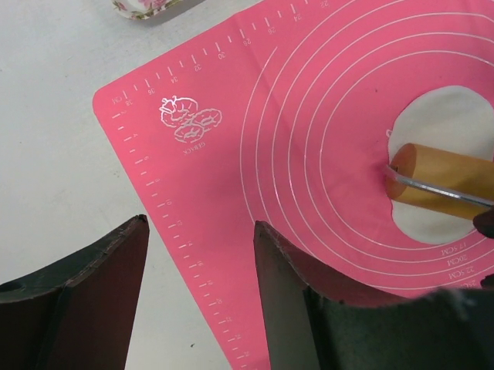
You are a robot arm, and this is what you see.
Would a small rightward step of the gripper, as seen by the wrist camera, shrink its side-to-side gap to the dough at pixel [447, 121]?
yes

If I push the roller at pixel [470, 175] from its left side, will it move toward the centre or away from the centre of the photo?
away from the centre

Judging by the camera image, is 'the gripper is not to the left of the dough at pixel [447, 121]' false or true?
false

